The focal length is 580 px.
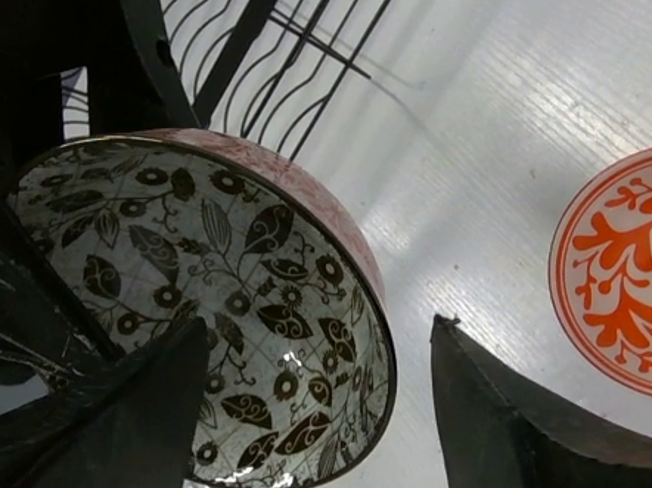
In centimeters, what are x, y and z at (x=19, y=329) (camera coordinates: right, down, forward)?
(-8.2, 2.3, 15.4)

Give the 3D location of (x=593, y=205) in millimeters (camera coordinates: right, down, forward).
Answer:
(132, -19, 284)

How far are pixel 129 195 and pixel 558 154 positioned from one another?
0.862ft

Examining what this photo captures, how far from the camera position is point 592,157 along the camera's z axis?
0.333 meters

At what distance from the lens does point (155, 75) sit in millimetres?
191

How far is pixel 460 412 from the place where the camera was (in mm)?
114

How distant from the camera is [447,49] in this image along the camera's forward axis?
0.395m

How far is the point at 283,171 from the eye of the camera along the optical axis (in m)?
0.144

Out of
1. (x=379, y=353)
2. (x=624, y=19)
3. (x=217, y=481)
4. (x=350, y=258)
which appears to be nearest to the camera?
(x=350, y=258)

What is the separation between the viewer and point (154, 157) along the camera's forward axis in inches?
6.52

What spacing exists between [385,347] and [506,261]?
22.6 centimetres

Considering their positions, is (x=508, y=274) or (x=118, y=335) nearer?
(x=118, y=335)

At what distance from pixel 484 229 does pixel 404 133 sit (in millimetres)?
92

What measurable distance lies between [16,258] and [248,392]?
0.286 feet

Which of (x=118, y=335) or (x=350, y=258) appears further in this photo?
(x=118, y=335)

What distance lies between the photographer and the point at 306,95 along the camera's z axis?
18.36 inches

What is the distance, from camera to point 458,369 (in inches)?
4.54

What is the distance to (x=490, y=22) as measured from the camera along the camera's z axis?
0.377 metres

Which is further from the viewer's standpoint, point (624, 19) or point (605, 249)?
point (624, 19)

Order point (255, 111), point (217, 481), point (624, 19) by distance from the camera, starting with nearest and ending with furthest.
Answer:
point (217, 481) < point (624, 19) < point (255, 111)

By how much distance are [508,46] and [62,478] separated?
1.199ft

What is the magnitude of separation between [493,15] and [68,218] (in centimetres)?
31.0

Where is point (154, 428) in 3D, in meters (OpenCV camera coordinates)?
(-0.033, 0.035, 0.109)
